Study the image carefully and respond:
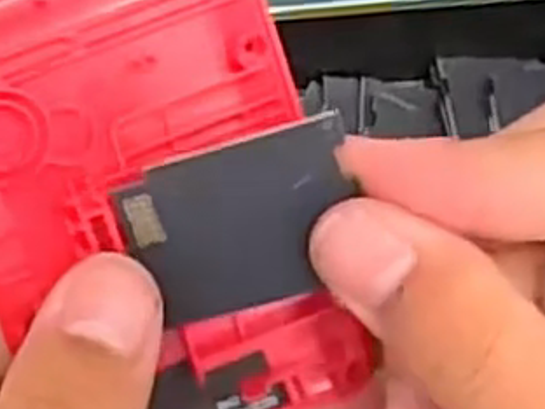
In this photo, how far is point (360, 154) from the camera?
7.41 inches

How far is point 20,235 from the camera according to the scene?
18.9 centimetres

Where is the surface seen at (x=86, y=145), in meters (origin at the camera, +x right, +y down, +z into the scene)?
(-0.031, -0.010, 0.189)

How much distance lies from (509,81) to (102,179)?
17.4cm

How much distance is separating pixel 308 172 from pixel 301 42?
0.148 metres

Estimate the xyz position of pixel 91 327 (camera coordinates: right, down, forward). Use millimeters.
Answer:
(-29, 20, 183)

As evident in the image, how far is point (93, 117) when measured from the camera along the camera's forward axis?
0.621ft

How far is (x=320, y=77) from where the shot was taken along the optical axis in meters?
0.334

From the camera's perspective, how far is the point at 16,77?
185 millimetres

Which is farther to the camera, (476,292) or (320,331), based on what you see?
(320,331)

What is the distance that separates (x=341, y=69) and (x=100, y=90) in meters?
0.156

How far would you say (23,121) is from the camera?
18.5cm

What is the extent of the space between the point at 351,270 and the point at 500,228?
0.024 metres

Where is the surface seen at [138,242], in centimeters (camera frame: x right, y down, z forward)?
(-2.3, 0.6, 19.4)

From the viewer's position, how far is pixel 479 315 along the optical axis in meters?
0.179

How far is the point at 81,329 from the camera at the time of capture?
182 millimetres

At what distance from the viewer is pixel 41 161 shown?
0.187 m

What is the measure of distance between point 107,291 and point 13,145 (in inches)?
1.12

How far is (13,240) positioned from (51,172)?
0.013 meters
